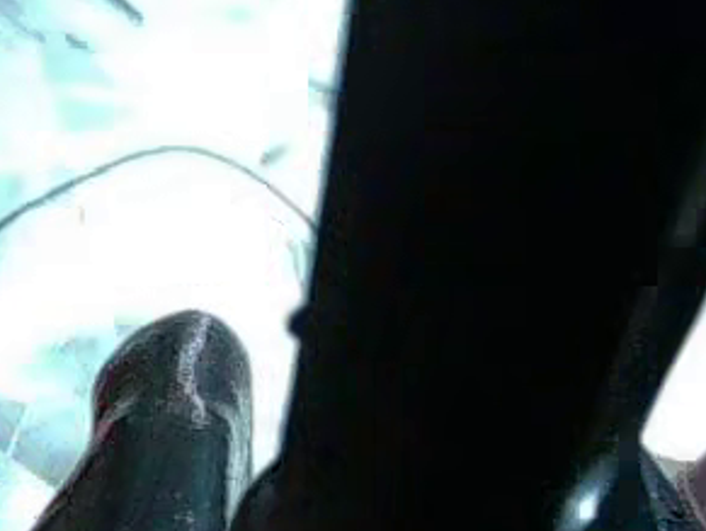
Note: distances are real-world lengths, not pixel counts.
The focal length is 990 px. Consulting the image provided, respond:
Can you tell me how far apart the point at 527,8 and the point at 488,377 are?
0.068ft

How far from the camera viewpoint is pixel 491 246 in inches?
2.27

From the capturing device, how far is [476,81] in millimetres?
57

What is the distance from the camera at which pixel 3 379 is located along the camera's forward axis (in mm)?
1061

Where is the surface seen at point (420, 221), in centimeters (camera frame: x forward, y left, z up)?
(5.8, -0.4, 0.2)

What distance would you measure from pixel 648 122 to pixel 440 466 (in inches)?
0.90

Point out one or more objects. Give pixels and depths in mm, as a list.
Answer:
- dark blurred bar (561,180): 57 mm

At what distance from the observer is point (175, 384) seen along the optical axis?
0.282 feet

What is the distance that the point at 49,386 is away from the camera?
1077 millimetres

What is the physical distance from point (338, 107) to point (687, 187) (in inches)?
0.80

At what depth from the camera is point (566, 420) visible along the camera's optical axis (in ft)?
0.19

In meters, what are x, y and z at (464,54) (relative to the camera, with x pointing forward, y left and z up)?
(0.056, -0.006, 0.012)

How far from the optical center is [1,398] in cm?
104.1

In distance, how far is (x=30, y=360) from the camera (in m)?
1.09
